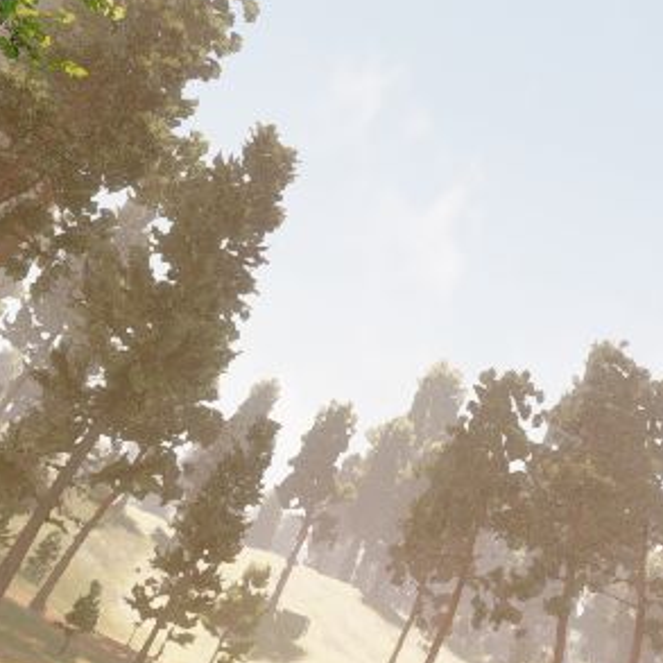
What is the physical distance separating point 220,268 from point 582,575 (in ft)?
124

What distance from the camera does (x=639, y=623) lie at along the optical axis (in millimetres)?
57103

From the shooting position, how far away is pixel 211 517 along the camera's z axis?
158ft

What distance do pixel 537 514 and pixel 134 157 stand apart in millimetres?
41973

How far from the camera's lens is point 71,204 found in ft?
130

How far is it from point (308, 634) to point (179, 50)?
64.1m

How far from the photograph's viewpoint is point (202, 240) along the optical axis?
45.8 meters

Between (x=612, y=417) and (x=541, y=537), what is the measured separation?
13.4m

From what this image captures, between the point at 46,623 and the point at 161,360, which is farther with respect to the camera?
the point at 46,623

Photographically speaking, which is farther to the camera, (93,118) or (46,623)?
(46,623)

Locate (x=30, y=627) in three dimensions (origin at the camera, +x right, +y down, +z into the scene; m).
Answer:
(-15.33, 15.83, 44.81)

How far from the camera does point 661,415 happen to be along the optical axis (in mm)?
65321

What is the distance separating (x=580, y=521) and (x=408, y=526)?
58.8ft

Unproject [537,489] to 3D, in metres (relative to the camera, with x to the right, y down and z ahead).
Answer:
(16.43, 12.32, 55.11)

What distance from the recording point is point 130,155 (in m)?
38.4

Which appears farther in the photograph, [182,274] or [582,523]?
[582,523]

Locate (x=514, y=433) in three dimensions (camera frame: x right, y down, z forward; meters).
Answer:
(14.63, 7.87, 55.06)

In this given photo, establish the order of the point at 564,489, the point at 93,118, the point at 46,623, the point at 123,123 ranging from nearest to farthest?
the point at 123,123 < the point at 93,118 < the point at 46,623 < the point at 564,489

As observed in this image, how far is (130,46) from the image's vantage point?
42.0m

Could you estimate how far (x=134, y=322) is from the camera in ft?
162

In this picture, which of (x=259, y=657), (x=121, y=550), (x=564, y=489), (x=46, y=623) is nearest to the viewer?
(x=46, y=623)

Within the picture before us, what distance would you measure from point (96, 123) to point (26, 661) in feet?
86.1

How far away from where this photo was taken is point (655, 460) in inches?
2237
